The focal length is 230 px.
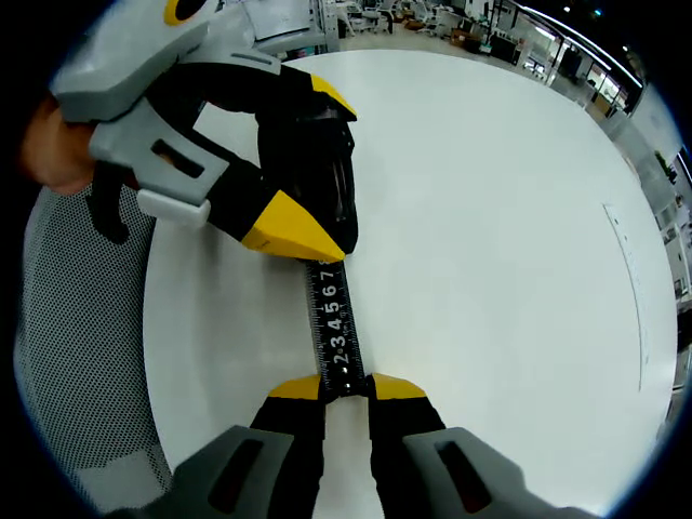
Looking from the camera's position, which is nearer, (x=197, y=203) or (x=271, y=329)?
(x=197, y=203)

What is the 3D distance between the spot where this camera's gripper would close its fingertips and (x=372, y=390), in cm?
3.5

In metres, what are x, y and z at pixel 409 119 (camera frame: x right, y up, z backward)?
(0.064, 0.158, -0.201)

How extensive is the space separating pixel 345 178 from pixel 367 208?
0.207 feet

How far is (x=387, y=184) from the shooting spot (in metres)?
0.170

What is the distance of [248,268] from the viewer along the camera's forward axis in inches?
5.98

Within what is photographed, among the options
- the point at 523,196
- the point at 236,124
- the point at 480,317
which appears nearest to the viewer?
the point at 480,317

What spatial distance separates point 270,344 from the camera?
0.133 m

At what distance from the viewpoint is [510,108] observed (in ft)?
0.734

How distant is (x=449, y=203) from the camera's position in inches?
6.36

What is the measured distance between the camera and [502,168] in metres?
0.175

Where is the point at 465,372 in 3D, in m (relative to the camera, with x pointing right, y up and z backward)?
(0.074, -0.066, -0.120)

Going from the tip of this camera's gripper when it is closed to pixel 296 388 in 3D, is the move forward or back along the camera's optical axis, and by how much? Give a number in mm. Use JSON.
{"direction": "back", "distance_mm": 38}

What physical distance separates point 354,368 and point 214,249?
5.40 inches

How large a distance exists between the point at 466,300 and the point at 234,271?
163 millimetres

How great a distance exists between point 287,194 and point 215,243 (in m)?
0.102

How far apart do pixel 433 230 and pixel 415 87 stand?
9.35 inches

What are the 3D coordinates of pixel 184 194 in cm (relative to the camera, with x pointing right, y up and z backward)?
(-6.0, 2.7, -6.5)

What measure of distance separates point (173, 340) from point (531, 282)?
28.5 cm

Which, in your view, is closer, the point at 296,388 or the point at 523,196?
the point at 296,388

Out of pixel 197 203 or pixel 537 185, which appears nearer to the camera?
pixel 197 203

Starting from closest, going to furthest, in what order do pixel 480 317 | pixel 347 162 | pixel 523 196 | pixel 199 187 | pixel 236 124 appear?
pixel 199 187 → pixel 347 162 → pixel 480 317 → pixel 523 196 → pixel 236 124

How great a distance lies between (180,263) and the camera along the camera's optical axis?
0.518ft

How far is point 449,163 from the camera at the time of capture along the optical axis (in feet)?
0.579

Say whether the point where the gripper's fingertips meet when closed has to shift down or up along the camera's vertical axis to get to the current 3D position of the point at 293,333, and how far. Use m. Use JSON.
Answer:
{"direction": "up", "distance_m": 0.021}

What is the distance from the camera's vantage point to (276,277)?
14.9cm

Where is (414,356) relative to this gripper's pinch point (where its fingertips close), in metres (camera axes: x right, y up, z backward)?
(0.036, 0.008, -0.001)
